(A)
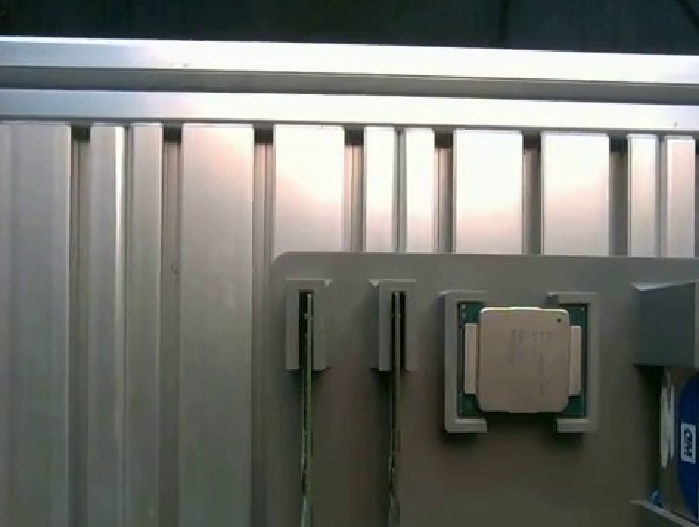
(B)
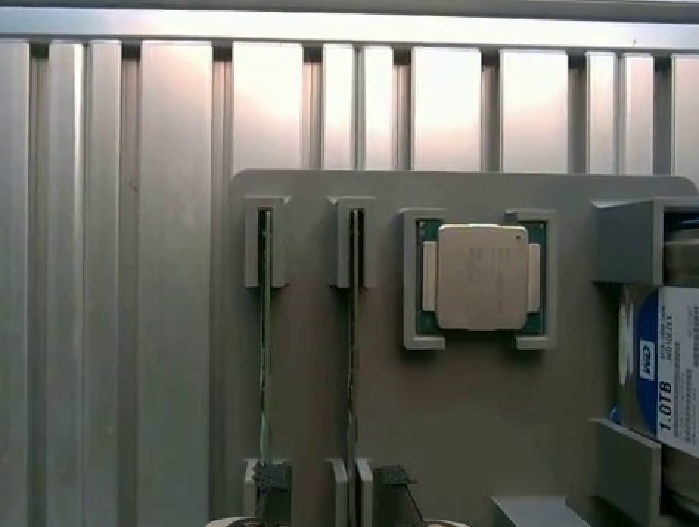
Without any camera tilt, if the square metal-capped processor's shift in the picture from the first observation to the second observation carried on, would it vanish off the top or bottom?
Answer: Top.
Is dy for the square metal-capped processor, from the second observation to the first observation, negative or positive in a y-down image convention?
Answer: Positive.
